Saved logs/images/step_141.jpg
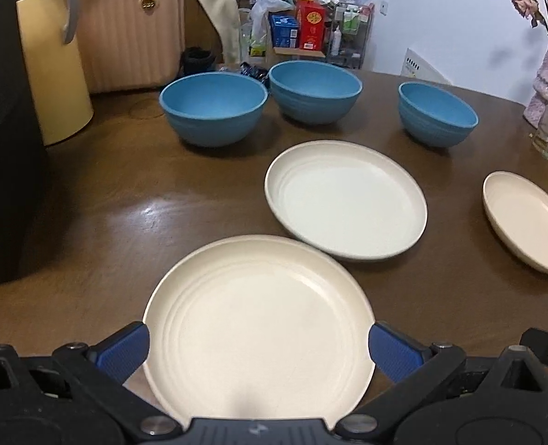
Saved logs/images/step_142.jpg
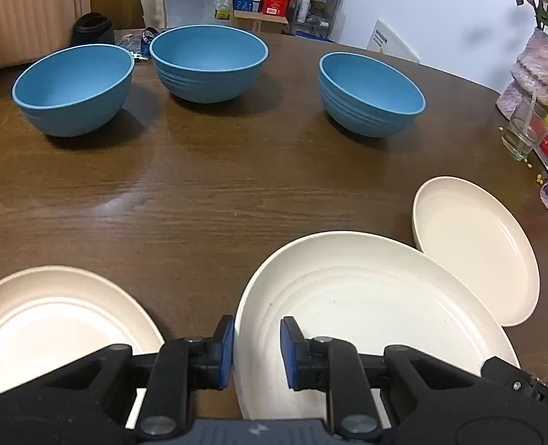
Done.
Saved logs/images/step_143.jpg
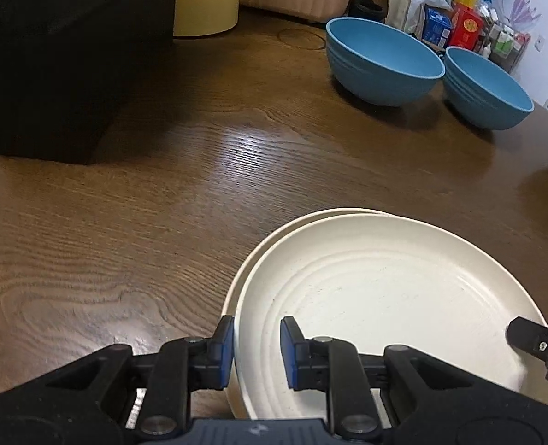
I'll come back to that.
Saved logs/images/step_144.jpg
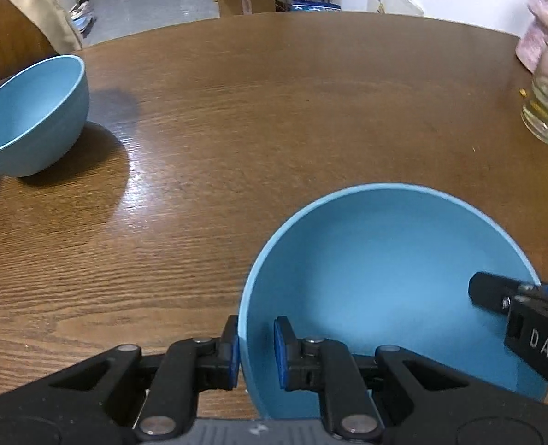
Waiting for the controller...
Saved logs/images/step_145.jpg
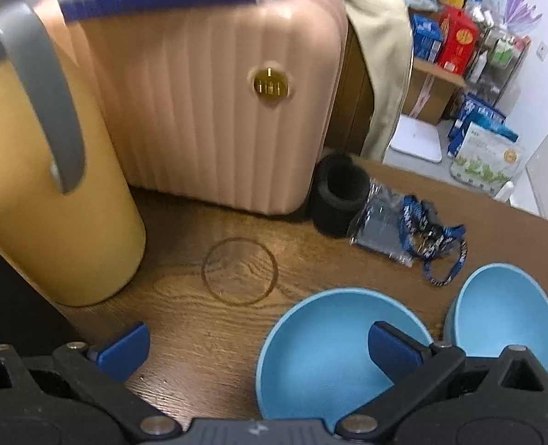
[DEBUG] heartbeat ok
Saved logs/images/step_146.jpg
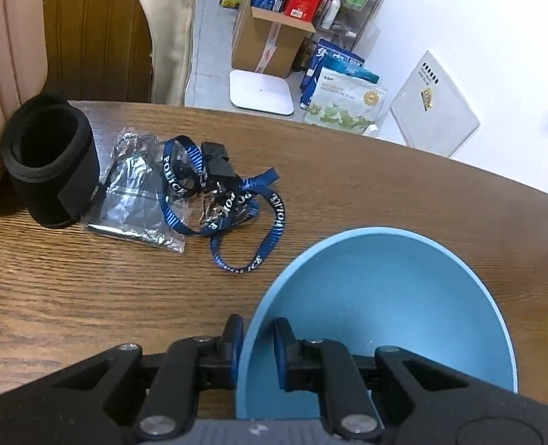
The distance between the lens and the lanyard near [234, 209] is 24.2 centimetres.
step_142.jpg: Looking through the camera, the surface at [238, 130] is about 39.8 centimetres away.
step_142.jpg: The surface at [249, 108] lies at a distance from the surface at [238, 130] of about 5.0 centimetres.
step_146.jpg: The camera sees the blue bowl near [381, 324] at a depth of 18.3 centimetres.
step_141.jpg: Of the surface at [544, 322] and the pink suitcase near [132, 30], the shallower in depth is the surface at [544, 322].
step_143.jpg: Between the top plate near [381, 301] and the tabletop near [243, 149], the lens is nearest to the top plate.
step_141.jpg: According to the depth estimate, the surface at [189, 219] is 37.8 centimetres from the camera.
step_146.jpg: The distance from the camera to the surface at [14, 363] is 15.2 centimetres.
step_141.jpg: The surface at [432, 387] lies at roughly 7.2 centimetres from the camera.
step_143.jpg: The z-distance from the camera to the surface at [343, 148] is 33.0 centimetres.
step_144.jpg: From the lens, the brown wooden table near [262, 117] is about 31.3 centimetres away.
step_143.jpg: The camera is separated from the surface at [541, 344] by 14.3 centimetres.
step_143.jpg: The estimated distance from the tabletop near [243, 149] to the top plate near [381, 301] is 18.5 centimetres.
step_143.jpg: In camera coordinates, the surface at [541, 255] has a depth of 29.6 centimetres.
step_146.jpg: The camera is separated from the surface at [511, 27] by 74.8 centimetres.
